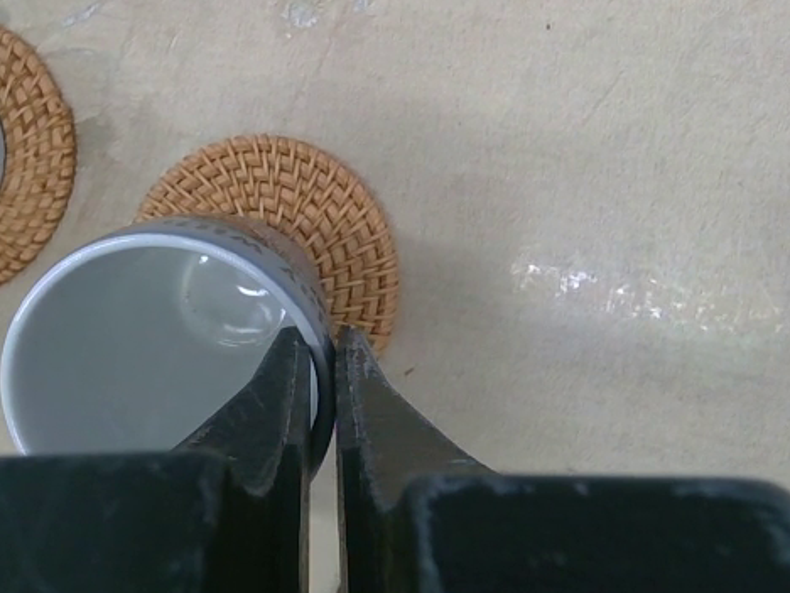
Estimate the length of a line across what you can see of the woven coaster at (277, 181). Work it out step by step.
Real size ≈ 8.5 cm
Opposite edges: (185, 159), (396, 278)
Size in pixels = √((396 − 185)² + (278 − 159)²) = 242 px
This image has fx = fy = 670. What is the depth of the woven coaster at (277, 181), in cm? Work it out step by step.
Distance from the camera = focal length × real size / size in pixels = 670 × 8.5 / 242 = 23.5 cm
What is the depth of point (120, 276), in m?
0.16
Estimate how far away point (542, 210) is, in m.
0.21
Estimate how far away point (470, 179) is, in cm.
21.8
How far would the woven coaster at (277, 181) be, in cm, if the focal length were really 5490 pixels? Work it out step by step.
Distance from the camera = focal length × real size / size in pixels = 5490 × 8.5 / 242 = 192.8 cm
